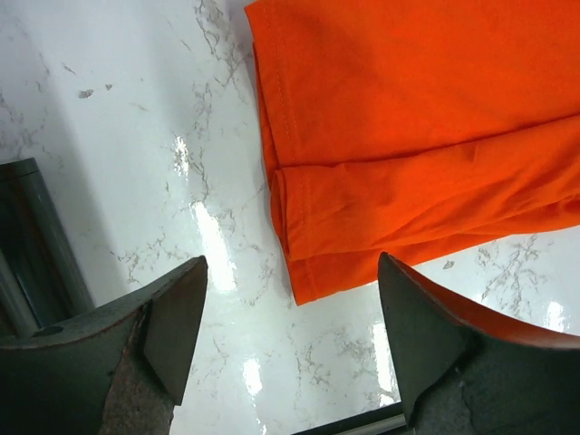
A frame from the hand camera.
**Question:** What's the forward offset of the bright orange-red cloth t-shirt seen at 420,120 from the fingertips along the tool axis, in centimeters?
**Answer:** 14.1 centimeters in the pointing direction.

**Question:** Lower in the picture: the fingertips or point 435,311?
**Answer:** In the picture, point 435,311 appears lower than the fingertips.

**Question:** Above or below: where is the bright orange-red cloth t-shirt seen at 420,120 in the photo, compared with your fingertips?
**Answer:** The bright orange-red cloth t-shirt seen at 420,120 appears above the fingertips in the photo.

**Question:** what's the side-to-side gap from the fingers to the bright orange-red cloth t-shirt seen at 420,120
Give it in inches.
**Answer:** 3.7 inches to the right to line up with the bright orange-red cloth t-shirt seen at 420,120.

